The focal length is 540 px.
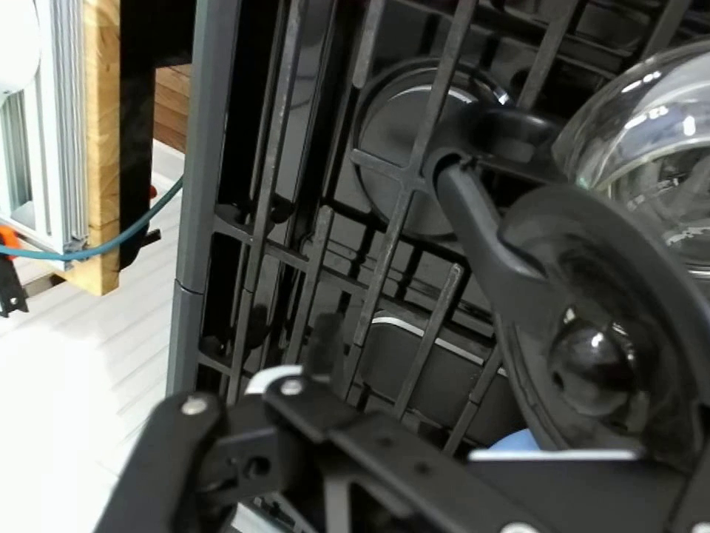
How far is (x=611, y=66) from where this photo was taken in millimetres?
300

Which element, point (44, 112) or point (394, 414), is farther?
point (44, 112)

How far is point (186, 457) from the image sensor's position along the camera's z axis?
95mm

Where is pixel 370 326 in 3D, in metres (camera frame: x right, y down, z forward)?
(0.013, 0.050, 0.447)

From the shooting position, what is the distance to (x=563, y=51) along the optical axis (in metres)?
0.304

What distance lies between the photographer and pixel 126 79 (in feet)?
1.901

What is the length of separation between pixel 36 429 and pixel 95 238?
1.281 feet

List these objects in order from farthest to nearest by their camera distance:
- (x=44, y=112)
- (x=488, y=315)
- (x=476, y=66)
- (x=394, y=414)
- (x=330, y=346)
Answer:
(x=44, y=112), (x=394, y=414), (x=488, y=315), (x=476, y=66), (x=330, y=346)

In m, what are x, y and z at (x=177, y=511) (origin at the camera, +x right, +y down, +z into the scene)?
(-0.026, 0.037, 0.083)

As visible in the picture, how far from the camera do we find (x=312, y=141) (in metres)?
0.415

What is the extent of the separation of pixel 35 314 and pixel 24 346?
7.7cm

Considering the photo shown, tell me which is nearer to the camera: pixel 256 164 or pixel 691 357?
pixel 691 357

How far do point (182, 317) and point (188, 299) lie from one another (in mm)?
24

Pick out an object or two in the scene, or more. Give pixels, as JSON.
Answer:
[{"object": "small flat black plastic lid", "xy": [592, 349]}]

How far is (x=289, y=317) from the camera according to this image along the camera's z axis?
0.494 m

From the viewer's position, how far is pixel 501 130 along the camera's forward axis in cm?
27.1

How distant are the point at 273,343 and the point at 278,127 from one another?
0.215m

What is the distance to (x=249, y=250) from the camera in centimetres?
45.4
